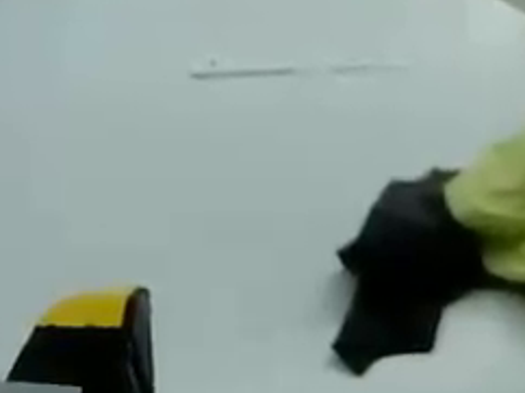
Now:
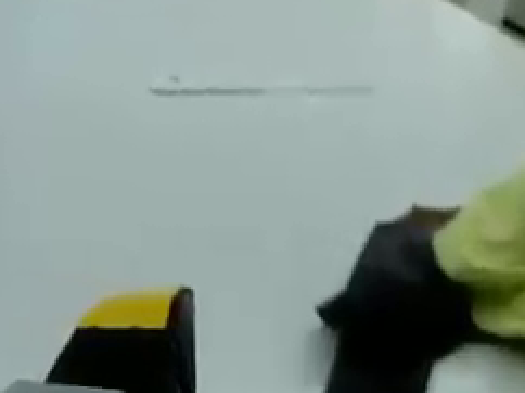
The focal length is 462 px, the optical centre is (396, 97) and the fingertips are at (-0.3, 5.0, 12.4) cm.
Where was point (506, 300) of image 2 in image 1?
[513, 245]
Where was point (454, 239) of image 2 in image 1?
[465, 190]
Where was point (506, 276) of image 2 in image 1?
[513, 222]
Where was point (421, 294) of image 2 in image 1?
[434, 240]
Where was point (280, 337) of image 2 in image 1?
[300, 281]
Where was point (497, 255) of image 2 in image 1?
[505, 201]
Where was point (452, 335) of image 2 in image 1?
[463, 281]
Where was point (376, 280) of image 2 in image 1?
[392, 226]
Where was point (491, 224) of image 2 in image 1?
[500, 175]
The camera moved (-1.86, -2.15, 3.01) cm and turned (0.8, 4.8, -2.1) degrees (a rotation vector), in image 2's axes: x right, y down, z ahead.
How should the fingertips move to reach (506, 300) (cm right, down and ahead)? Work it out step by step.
Match in image 1: (513, 245)
Lens distortion: too large to triangulate
Estimated depth ≈ 26.2 cm
Right of the camera ≈ 6.9 cm
Down from the camera ≈ 12.6 cm
Offset = (right, down, depth) − fingertips = (6.9, 12.6, 26.2) − (-0.3, 5.0, 12.4) = (7.2, 7.6, 13.8) cm
Is that point where the fingertips would close? no
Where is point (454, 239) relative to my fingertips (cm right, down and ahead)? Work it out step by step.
Match in image 1: (465, 190)
Lens distortion: too large to triangulate
Estimated depth ≈ 27.4 cm
Right of the camera ≈ 3.6 cm
Down from the camera ≈ 8.8 cm
Offset = (right, down, depth) − fingertips = (3.6, 8.8, 27.4) − (-0.3, 5.0, 12.4) = (3.9, 3.8, 15.0) cm
Is that point where the fingertips would close? no
